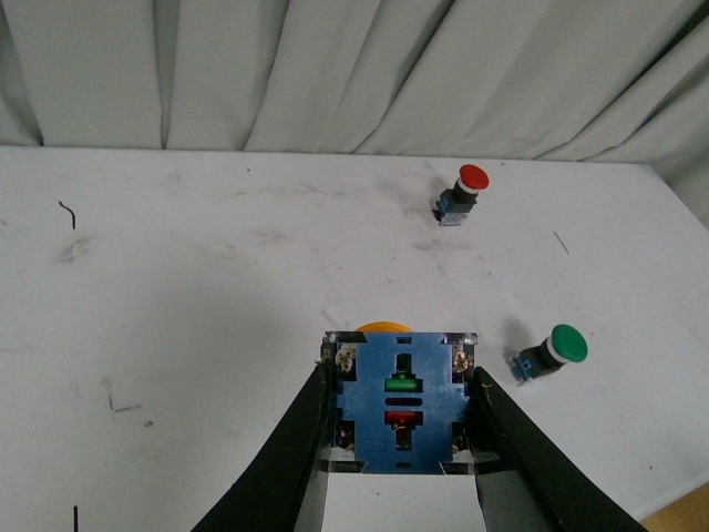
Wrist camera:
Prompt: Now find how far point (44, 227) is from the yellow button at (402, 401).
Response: 16.0 in

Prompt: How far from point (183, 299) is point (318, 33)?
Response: 10.1 in

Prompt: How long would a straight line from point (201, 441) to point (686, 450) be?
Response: 19.4 in

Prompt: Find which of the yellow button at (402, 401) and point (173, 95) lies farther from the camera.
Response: Point (173, 95)

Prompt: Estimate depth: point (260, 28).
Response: 14.7 in

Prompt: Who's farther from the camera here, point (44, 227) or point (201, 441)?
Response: Point (44, 227)

